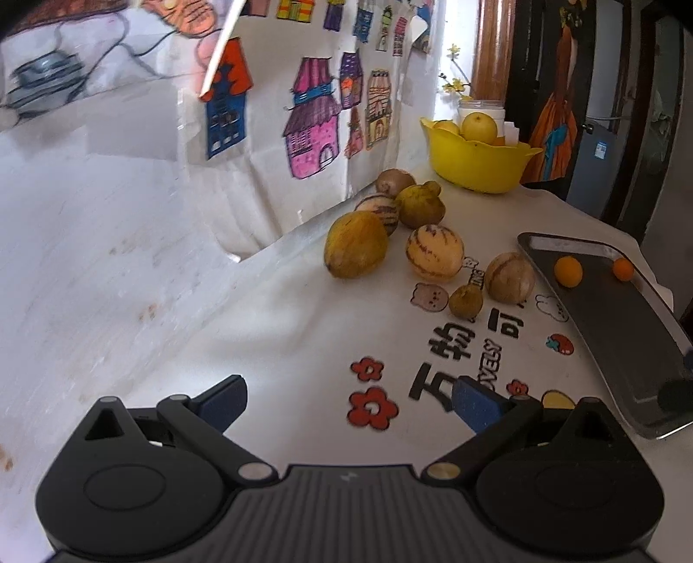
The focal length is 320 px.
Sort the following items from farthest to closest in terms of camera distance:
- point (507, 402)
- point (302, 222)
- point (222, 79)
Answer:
point (302, 222) → point (222, 79) → point (507, 402)

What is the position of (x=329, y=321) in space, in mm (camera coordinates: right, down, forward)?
(-14, 15, 237)

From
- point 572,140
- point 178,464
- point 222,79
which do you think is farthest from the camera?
point 572,140

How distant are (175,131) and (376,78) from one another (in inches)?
10.39

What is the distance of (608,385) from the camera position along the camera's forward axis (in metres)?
0.181

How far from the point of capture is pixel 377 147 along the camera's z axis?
0.373m

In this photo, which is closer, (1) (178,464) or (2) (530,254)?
(1) (178,464)

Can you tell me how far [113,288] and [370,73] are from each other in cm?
32.8

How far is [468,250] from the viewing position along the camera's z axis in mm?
340

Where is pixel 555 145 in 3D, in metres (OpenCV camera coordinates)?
(0.761, -0.572, 0.902)

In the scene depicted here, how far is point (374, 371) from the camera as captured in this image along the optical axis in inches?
8.05

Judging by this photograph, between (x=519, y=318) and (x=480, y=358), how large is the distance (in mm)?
70

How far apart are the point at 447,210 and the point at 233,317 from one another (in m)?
0.323

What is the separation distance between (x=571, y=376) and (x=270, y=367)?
0.227 meters

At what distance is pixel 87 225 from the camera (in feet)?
0.396

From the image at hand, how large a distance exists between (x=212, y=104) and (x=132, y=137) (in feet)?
0.186

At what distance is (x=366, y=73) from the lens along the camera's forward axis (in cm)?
28.8

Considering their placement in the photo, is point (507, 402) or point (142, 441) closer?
point (142, 441)

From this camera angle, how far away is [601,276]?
0.318 metres

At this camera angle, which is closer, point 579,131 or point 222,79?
point 222,79

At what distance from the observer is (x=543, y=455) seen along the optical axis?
0.056m

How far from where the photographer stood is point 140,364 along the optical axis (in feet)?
0.586

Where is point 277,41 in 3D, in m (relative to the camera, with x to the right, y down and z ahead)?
(-0.050, -0.183, 0.168)
